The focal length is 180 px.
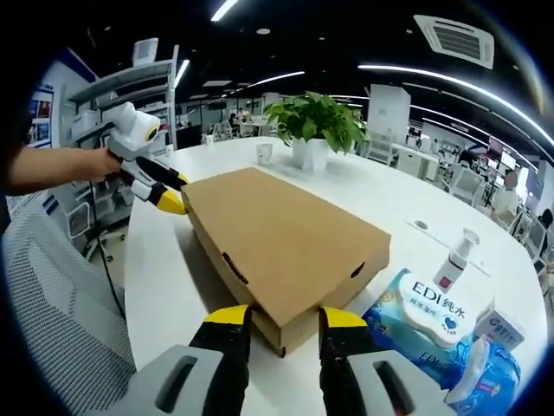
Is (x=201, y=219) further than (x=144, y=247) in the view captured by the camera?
No

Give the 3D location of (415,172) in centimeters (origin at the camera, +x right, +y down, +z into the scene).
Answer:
(210.8, -80.9, 234.3)

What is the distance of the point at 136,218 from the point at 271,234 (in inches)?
16.28

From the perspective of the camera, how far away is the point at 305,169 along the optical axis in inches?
26.74

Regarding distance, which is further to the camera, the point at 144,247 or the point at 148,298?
the point at 144,247

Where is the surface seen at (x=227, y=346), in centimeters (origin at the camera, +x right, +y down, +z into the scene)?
(-2.6, 5.4, 6.4)

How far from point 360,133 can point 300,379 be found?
0.673m

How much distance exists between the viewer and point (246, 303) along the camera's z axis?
0.125 m

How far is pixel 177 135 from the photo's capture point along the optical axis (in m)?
2.003

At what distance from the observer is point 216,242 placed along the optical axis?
0.490 ft

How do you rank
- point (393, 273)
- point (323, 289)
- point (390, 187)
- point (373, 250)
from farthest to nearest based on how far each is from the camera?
point (390, 187), point (393, 273), point (373, 250), point (323, 289)

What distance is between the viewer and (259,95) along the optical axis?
541.5 centimetres

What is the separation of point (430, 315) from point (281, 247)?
15.2cm

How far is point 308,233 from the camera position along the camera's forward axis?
0.158m

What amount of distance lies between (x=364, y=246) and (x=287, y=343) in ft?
0.326

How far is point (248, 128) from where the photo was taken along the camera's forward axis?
5.301 metres

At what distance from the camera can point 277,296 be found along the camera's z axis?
10.7 centimetres
